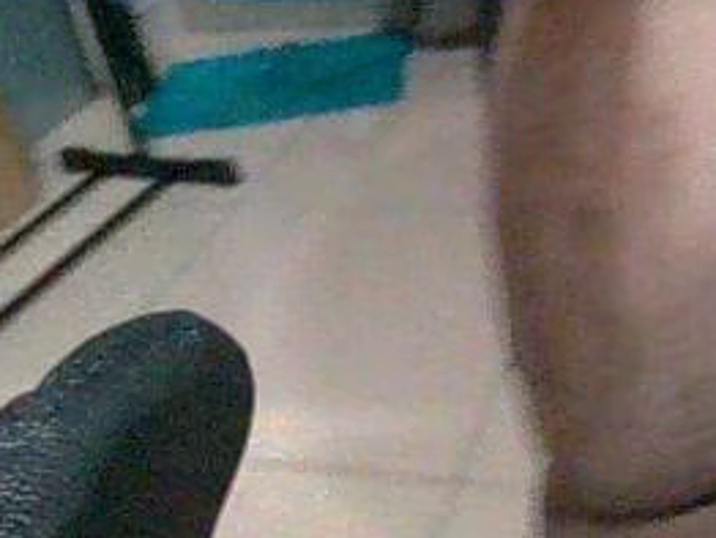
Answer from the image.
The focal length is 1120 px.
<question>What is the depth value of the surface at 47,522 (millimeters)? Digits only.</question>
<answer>70</answer>
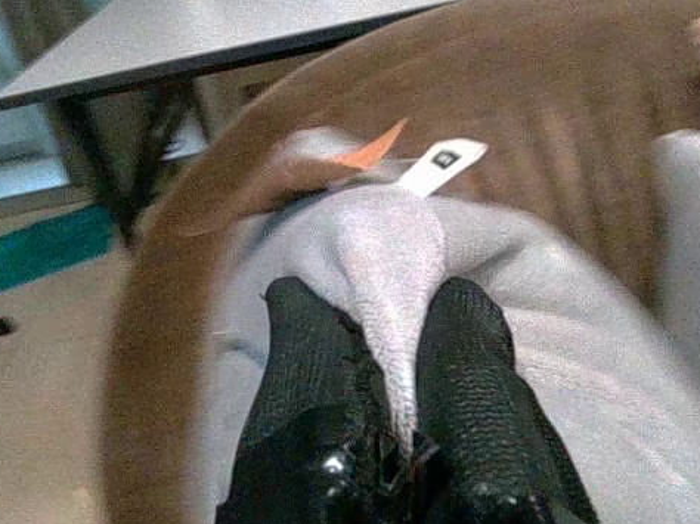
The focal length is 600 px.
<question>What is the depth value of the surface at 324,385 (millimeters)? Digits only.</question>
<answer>65</answer>
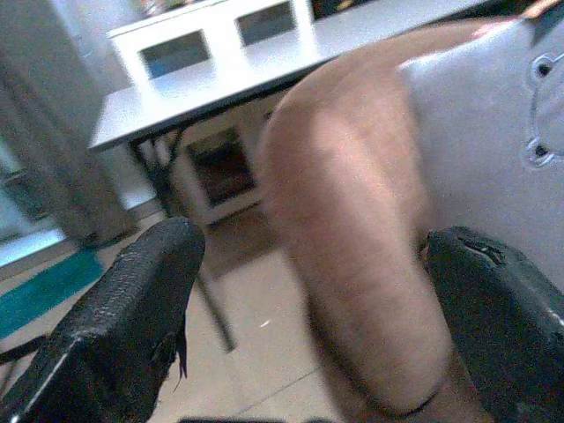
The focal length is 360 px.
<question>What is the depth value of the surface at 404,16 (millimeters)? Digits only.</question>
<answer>969</answer>
